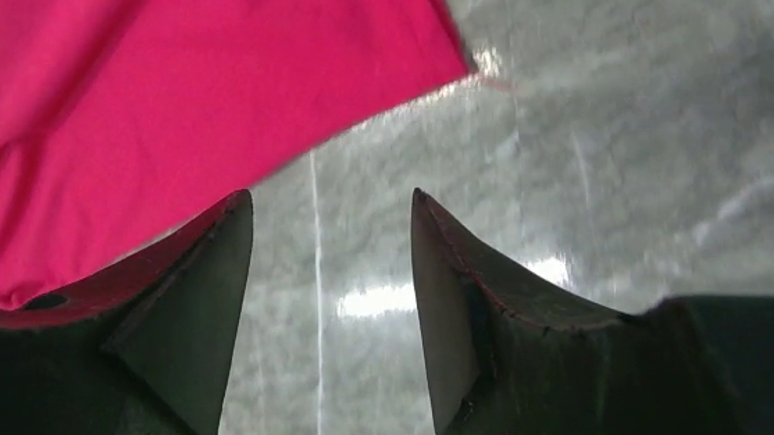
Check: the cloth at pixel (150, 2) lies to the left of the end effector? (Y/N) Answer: Y
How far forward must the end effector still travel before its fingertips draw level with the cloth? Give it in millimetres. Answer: Approx. 166 millimeters
